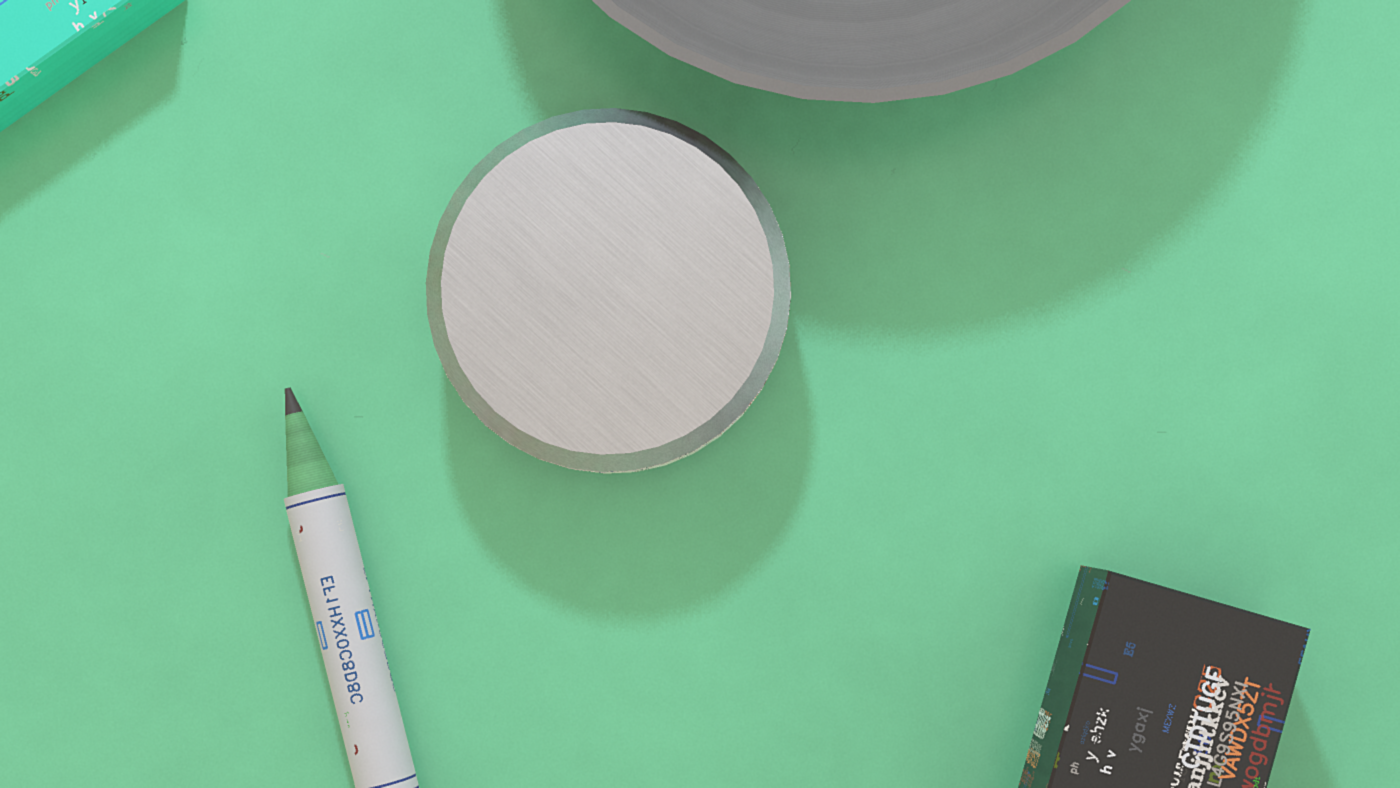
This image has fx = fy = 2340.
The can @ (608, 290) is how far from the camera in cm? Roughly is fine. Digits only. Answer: 54
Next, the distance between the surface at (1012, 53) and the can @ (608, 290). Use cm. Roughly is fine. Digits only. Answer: 11
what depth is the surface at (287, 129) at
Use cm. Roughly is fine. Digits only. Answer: 58
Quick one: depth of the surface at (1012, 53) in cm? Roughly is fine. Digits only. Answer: 53
